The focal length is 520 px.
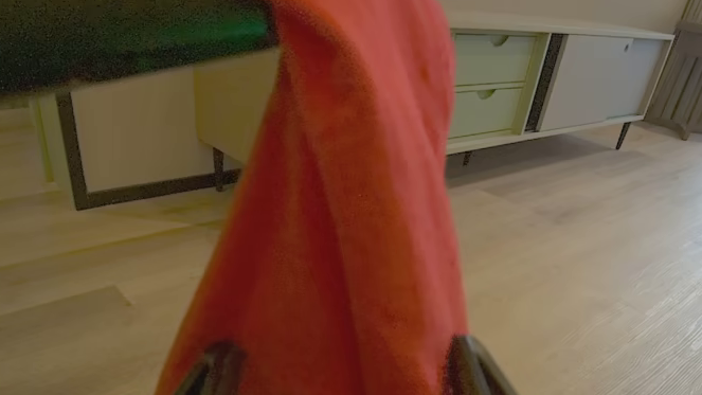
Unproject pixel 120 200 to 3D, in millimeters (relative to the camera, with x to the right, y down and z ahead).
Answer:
(-639, 11, 1444)

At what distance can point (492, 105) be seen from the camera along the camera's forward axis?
1736 mm

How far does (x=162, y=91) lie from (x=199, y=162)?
23.1cm

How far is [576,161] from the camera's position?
2302 millimetres

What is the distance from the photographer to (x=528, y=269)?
132.5cm

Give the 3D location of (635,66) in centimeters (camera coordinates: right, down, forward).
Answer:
(115.4, -52.5, 222.3)

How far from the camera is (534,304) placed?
1.18 metres

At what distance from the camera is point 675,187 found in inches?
83.65

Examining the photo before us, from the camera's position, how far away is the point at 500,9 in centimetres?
213.8

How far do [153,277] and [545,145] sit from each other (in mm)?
1948

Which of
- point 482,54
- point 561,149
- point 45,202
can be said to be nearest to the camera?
point 45,202

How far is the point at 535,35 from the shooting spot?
1.72 meters

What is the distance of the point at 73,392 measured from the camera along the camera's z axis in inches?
30.39

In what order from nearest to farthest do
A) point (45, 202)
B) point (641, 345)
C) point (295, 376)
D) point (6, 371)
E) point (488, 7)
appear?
point (295, 376) < point (6, 371) < point (641, 345) < point (45, 202) < point (488, 7)

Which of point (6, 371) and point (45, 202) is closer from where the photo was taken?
point (6, 371)

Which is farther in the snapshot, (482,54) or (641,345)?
(482,54)

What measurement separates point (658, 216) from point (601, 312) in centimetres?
80.3

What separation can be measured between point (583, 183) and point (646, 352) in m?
1.08

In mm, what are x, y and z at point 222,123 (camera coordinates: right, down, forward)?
(-336, -190, 1401)

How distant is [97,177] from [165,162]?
187 millimetres

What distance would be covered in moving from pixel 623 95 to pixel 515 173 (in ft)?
2.09

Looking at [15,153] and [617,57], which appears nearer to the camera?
[15,153]

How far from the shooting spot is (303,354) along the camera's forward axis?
0.325 ft
